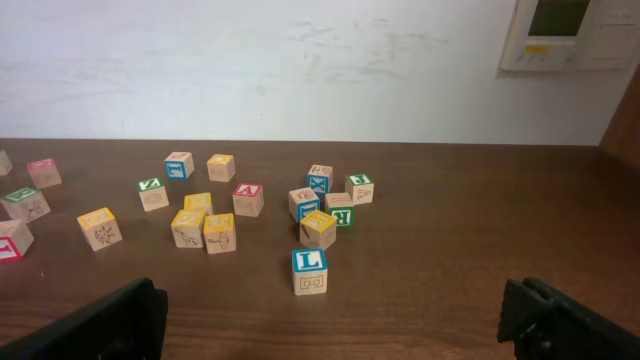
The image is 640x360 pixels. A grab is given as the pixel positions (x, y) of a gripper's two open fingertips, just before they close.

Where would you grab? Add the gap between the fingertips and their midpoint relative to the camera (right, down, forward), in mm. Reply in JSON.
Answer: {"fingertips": [[194, 179], [249, 169]], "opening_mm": 83, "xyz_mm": [-144, -7, 496]}

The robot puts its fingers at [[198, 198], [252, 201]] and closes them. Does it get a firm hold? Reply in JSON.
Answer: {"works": false, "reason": "finger_hits_object"}

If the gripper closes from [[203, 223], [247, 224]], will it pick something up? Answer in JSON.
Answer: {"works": false, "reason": "misses"}

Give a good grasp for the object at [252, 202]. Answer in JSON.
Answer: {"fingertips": [[230, 202], [268, 207]]}

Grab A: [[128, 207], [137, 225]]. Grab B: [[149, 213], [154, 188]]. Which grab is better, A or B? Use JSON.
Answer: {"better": "B", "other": "misses"}

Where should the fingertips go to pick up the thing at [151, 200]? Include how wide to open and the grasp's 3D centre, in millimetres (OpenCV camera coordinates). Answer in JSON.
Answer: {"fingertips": [[133, 204], [175, 194]], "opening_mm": 52, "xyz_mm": [-217, 27, 432]}

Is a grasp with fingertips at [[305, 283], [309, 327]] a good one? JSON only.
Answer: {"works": false, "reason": "finger_hits_object"}

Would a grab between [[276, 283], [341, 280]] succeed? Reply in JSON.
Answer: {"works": true}

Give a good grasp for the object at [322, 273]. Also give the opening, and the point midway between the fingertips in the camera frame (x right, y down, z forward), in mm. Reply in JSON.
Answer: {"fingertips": [[281, 280], [335, 275]], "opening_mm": 53, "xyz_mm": [-8, 97, 316]}

